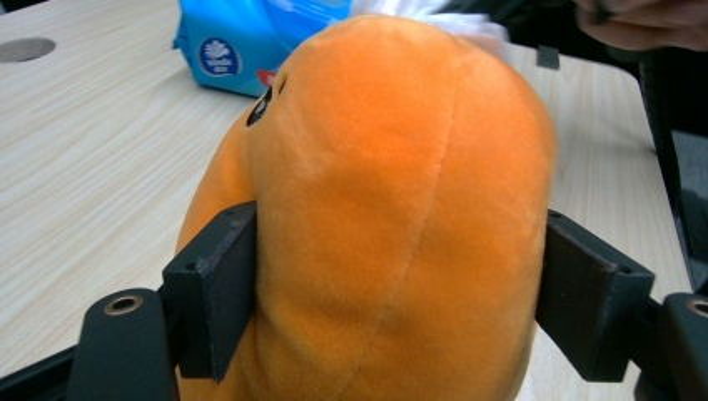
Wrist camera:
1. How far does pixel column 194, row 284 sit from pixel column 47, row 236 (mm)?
178
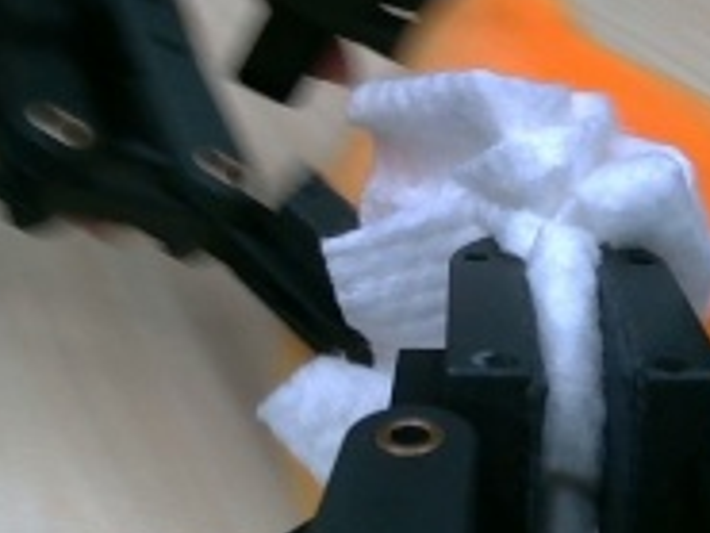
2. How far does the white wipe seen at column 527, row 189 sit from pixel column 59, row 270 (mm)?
224
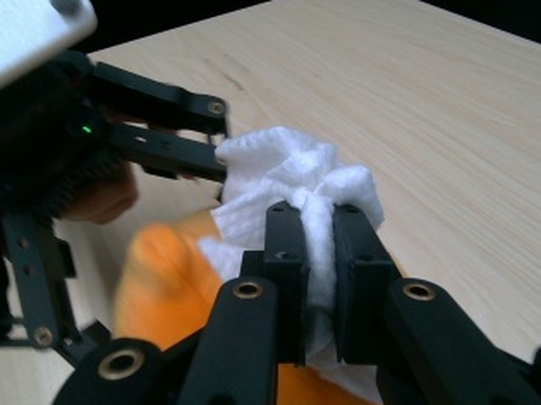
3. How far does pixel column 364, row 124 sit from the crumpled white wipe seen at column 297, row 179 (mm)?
255
